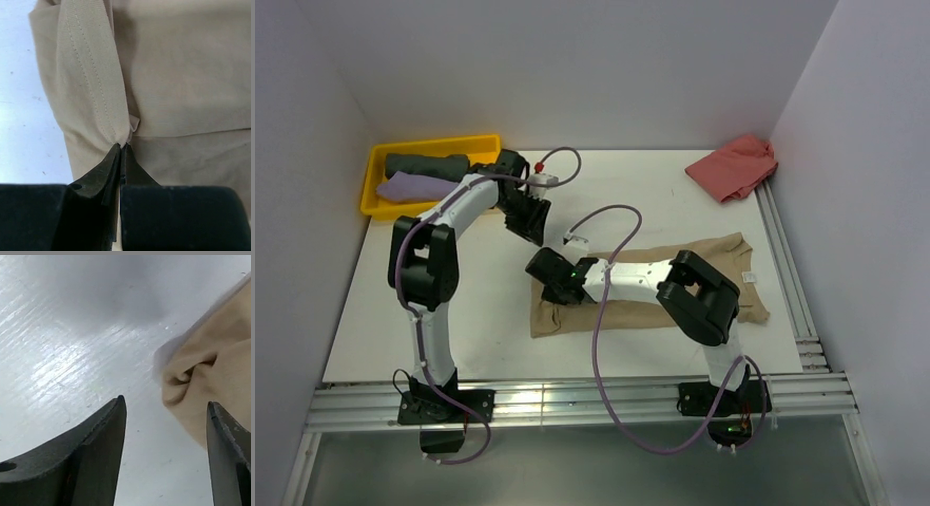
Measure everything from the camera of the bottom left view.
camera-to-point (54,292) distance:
18 cm
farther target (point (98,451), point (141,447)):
point (141,447)
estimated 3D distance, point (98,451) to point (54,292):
10 cm
